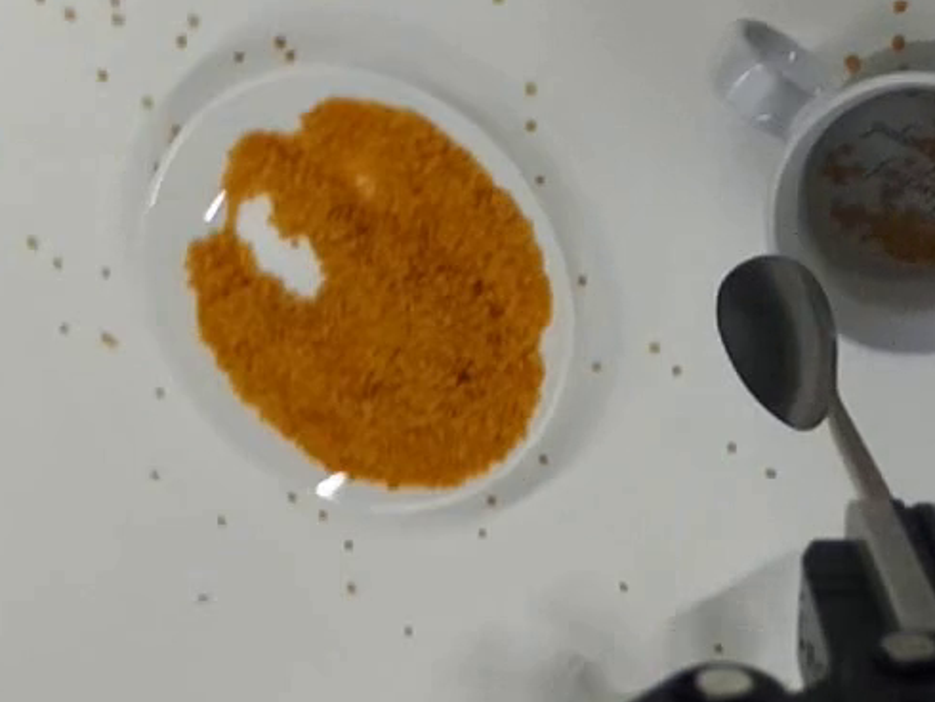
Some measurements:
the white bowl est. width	189 millimeters
